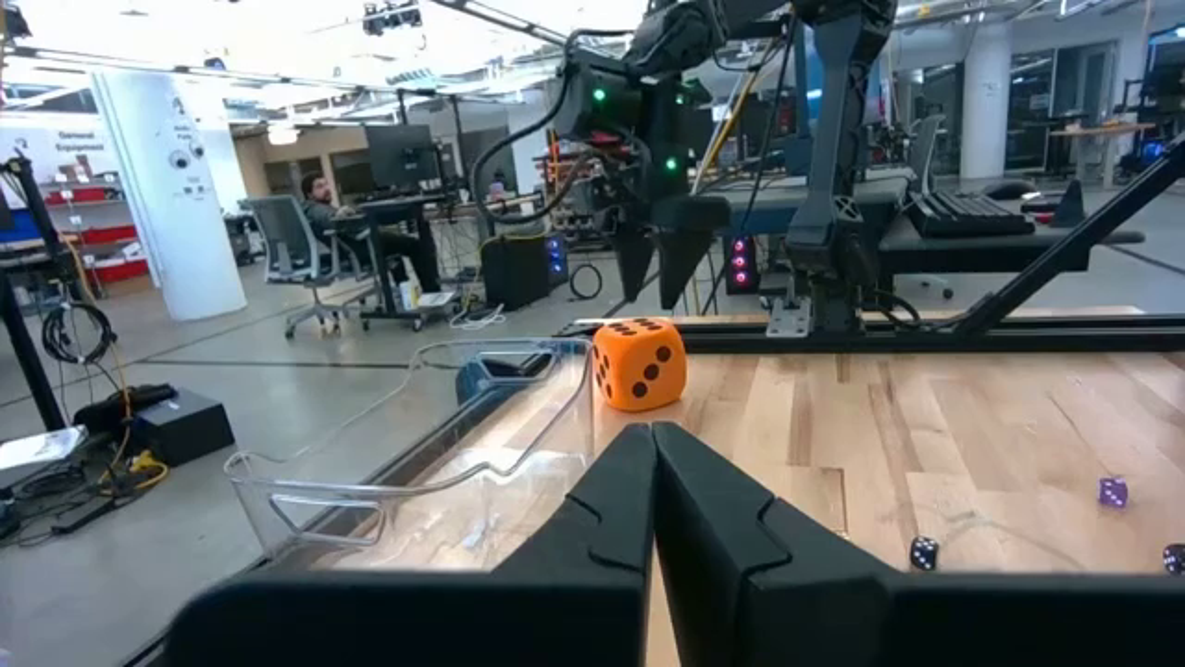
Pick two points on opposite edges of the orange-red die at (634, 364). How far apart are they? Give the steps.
Real size ≈ 9.4 cm
Opposite edges: (596, 368), (686, 360)
Apparent size = √((686 − 596)² + (368 − 360)²) = 90 px
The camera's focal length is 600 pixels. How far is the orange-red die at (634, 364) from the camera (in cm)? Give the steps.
Depth = focal length × real size ÷ apparent size = 600 × 9.4 ÷ 90 = 62.7 cm
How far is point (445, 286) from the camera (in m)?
5.011
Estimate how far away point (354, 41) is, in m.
5.063
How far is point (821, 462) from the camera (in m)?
0.481
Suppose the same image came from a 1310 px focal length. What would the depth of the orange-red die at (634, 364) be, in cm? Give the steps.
Depth = focal length × real size ÷ apparent size = 1310 × 9.4 ÷ 90 = 136.8 cm
